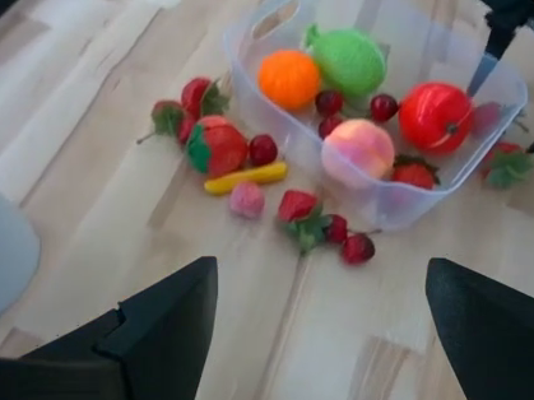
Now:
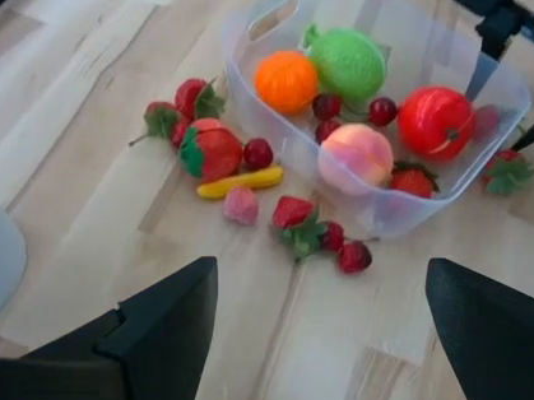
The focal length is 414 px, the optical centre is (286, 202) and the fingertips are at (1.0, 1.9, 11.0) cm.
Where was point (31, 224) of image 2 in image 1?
[42, 220]
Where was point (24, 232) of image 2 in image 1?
[37, 228]
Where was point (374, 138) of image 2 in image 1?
[375, 133]
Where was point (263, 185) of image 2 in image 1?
[268, 180]
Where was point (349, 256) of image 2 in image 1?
[353, 248]
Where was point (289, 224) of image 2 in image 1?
[295, 218]
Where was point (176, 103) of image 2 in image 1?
[182, 102]
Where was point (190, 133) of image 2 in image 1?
[197, 130]
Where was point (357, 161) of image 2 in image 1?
[360, 155]
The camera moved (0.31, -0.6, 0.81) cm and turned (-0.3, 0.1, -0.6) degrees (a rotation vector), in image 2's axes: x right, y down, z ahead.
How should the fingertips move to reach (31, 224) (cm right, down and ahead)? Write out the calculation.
Match in image 1: (42, 220)
Lens distortion: small, but the parallax is too slight for a reliable depth
Depth by eye ≈ 29.5 cm
Right of the camera ≈ -18.4 cm
Down from the camera ≈ 1.6 cm
From the fingertips = (right, down, depth) - fingertips = (-18.4, 1.6, 29.5) - (1.0, 1.9, 11.0) = (-19.4, -0.3, 18.5) cm
Between the fingers? no
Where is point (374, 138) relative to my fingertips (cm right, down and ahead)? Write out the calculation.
Match in image 1: (375, 133)
Lens distortion: small
With the camera's turn undone = (375, 133) rotated by (0.3, -0.1, 0.6) degrees = (375, 132)
Parallax in y = 132 - 138 = -6 px, too small to triangulate
Depth by eye ≈ 29.9 cm
Right of the camera = (x - centre x) × depth / focal length = (374 - 286) × 29.9 / 414 = 6.4 cm
Down from the camera = (y - centre y) × depth / focal length = (138 - 202) × 29.9 / 414 = -4.6 cm
From the fingertips = (right, down, depth) - fingertips = (6.4, -4.6, 29.9) - (1.0, 1.9, 11.0) = (5.4, -6.5, 18.9) cm
Between the fingers? no
